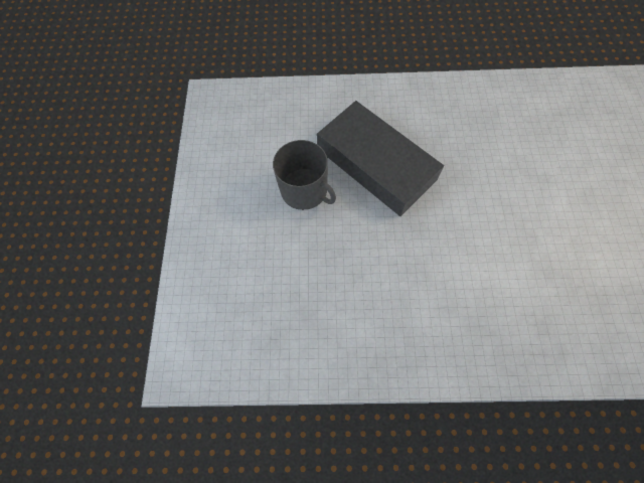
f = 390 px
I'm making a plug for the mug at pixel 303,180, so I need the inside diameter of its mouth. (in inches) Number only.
4

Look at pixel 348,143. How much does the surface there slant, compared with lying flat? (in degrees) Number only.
0

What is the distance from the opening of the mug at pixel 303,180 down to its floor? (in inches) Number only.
4

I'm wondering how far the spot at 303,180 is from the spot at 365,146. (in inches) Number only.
6

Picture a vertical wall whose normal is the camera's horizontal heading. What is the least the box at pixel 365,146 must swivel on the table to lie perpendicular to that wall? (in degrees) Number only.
41

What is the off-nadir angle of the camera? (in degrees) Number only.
22

